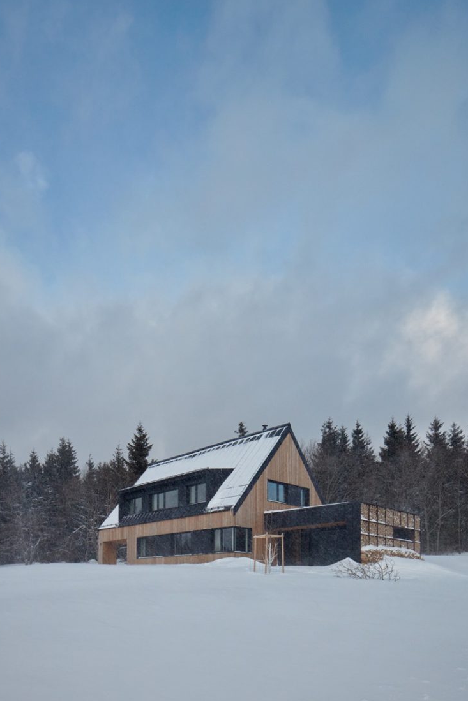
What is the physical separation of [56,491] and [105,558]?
21.5 metres

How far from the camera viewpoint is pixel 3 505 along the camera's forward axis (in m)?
60.4

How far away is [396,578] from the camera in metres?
21.0

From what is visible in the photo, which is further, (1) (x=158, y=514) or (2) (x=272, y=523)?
(1) (x=158, y=514)

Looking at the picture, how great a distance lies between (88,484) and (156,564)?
21.3 m

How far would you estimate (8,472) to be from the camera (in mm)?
65135

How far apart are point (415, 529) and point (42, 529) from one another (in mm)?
38516

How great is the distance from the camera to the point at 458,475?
55232 mm

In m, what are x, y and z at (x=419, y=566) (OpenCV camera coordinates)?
(7.99, 9.30, 27.19)

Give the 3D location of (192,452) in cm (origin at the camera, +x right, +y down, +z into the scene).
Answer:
(-283, 694, 4286)

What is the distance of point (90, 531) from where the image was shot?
53.3 m

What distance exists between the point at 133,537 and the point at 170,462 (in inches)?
254

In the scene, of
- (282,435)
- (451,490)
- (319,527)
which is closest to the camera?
(319,527)

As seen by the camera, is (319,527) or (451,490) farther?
(451,490)

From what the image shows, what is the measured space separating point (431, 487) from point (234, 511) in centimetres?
2828

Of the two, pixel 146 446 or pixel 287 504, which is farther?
pixel 146 446

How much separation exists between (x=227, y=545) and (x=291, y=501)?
520 cm

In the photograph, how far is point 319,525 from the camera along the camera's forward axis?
29.0 meters

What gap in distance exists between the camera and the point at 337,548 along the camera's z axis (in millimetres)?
28494

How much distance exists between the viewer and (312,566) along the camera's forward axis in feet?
95.5

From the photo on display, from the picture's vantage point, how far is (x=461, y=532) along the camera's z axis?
52843mm

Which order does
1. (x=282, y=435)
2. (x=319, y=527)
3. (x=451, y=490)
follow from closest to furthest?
(x=319, y=527), (x=282, y=435), (x=451, y=490)

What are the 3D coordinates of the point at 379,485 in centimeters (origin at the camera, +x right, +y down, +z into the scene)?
(1321, 1220, 5709)
